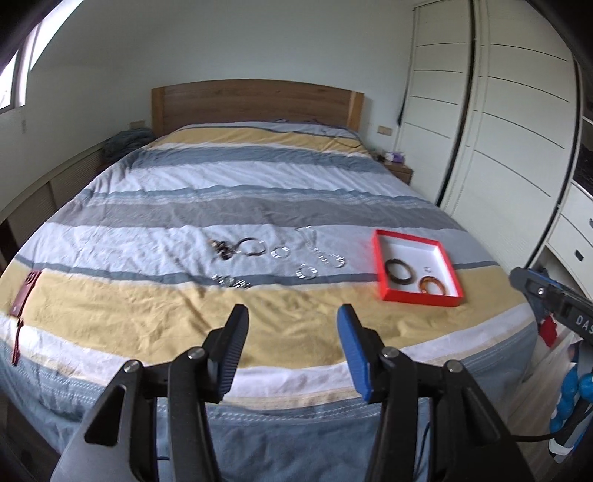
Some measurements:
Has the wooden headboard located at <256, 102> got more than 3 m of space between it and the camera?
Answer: No
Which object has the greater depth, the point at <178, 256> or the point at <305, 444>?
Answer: point at <178, 256>
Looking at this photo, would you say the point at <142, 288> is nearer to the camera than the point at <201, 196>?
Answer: Yes
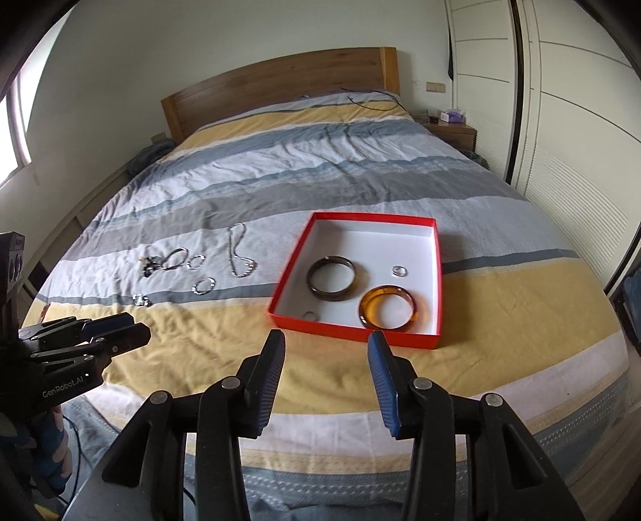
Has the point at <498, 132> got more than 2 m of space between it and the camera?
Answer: No
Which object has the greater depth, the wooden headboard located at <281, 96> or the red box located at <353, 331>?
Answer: wooden headboard
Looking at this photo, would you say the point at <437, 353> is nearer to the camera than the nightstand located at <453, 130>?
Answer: Yes
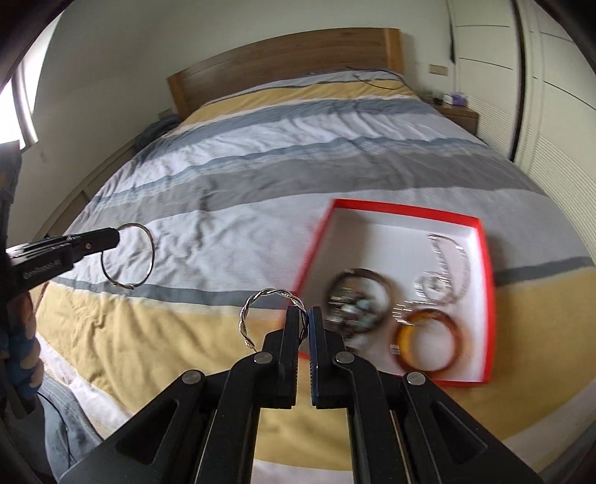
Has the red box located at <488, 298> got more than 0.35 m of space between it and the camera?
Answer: No
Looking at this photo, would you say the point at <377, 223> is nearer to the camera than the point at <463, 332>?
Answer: No
